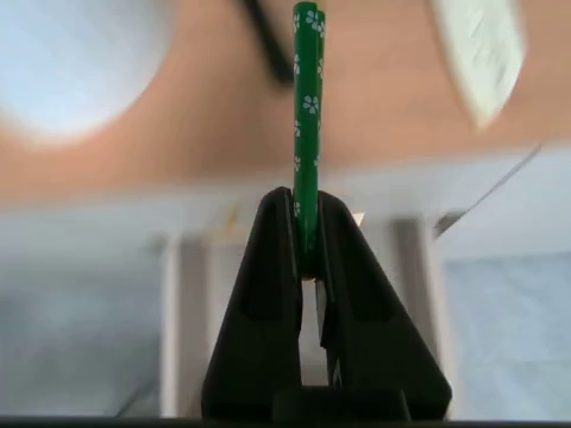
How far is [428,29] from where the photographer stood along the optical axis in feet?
0.796

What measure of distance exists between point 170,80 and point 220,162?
2.80 inches

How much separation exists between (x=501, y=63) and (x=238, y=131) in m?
0.160

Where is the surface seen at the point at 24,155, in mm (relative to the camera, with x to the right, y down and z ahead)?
(-186, -42, 268)

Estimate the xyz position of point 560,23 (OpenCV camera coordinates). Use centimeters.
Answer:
(16.0, -11.1, 22.9)

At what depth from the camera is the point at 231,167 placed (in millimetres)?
240

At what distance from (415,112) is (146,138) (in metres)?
0.171

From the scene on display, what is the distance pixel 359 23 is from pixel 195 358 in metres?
0.403

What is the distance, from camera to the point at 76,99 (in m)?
0.235

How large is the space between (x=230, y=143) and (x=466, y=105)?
0.143 metres

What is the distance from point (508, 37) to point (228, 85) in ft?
0.558

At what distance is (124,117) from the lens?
260 mm

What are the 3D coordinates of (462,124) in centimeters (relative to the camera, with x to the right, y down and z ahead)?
(10.2, -5.2, 22.6)

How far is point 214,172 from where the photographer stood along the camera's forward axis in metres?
0.241

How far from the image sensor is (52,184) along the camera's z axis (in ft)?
0.848

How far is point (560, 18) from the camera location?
229mm

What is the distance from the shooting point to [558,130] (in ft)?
0.726

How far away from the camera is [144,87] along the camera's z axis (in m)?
0.249
